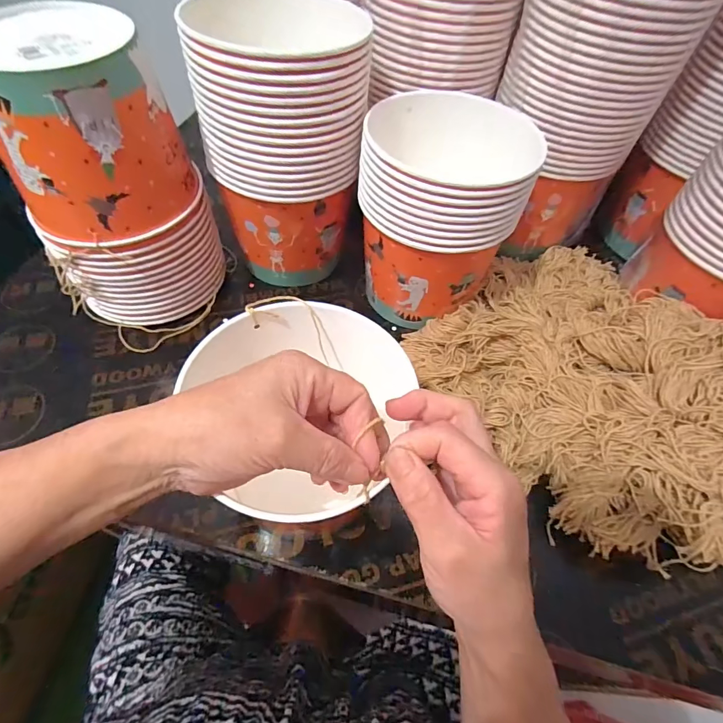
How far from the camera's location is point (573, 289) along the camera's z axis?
521 millimetres

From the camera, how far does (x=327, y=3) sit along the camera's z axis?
372mm

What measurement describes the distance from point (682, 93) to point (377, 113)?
35.4cm

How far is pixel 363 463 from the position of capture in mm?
232

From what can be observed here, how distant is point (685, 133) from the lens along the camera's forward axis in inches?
18.63

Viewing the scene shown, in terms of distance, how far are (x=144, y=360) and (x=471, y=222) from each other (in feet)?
1.194

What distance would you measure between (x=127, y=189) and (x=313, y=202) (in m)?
0.170

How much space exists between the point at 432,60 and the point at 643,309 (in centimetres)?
32.9

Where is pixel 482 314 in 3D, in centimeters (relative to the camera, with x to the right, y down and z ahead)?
(13.8, -5.3, 47.5)

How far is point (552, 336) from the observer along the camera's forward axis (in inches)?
17.24

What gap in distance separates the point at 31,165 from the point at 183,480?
0.984 ft

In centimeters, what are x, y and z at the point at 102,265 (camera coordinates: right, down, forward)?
(-25.2, -9.3, 40.5)

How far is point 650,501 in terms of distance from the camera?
1.051 feet

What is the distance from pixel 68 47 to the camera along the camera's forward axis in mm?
326

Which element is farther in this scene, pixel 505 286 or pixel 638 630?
pixel 505 286

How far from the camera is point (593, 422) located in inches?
14.41

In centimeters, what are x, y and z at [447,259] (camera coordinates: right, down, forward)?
(8.3, -10.0, 40.5)

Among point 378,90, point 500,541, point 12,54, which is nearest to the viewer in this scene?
point 500,541

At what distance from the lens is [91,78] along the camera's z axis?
0.994 ft

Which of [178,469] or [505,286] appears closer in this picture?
[178,469]

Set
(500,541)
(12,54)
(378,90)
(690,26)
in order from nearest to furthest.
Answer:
(500,541)
(12,54)
(690,26)
(378,90)

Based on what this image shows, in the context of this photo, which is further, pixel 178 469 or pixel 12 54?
pixel 12 54

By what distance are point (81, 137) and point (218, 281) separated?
0.208 m
